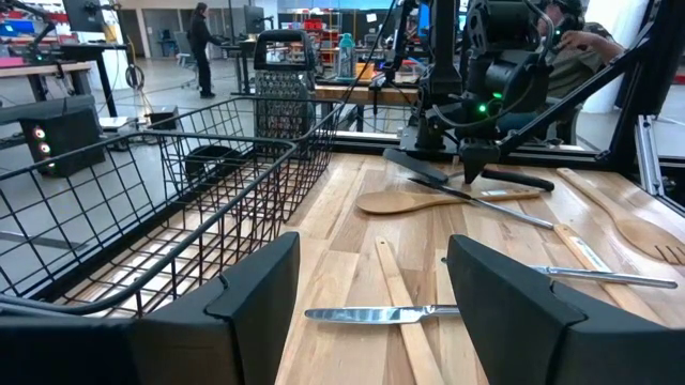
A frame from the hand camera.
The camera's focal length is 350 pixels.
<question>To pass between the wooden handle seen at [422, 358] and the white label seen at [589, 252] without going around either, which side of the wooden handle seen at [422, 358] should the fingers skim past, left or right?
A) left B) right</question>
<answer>B</answer>
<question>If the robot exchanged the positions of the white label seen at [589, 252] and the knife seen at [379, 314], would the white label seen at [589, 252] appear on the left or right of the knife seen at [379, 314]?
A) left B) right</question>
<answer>A</answer>
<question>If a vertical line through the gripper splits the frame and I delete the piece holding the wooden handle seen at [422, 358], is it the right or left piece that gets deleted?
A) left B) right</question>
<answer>B</answer>
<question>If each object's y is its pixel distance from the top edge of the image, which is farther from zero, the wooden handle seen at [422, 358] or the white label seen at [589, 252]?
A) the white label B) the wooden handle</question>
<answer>B</answer>
